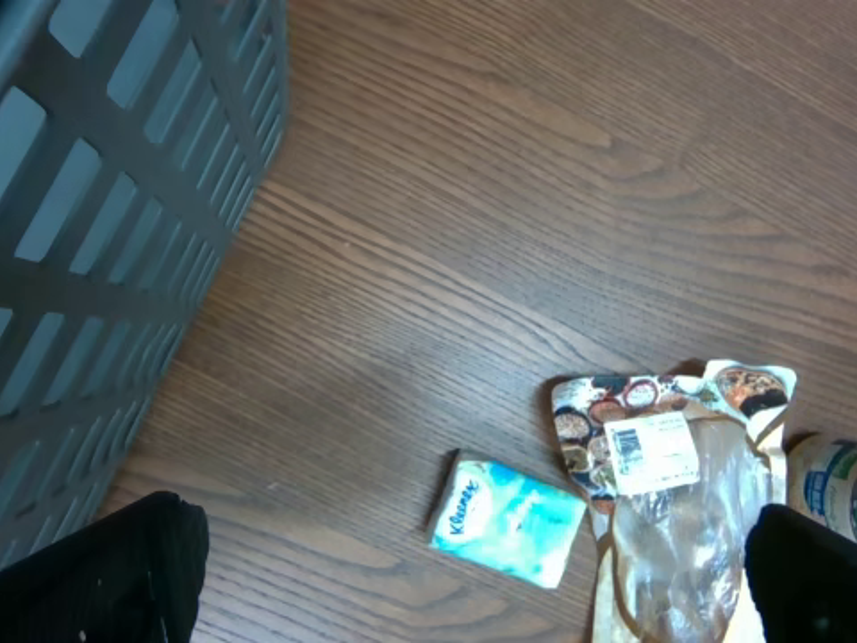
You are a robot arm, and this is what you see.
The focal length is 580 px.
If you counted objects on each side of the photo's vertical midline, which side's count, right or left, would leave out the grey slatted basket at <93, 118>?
right

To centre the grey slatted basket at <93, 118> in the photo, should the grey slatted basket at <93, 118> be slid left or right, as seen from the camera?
right

